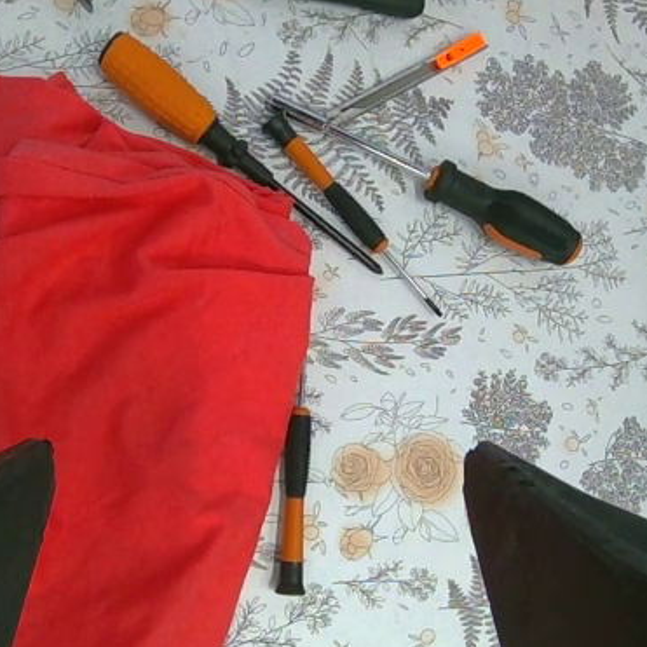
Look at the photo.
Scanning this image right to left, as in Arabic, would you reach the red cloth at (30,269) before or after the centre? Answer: after
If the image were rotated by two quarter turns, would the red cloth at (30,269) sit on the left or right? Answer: right
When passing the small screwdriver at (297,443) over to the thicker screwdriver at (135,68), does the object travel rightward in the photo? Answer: no
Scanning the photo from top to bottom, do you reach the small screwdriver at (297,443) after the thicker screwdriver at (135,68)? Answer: yes
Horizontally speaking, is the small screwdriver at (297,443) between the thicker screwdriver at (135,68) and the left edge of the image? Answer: no
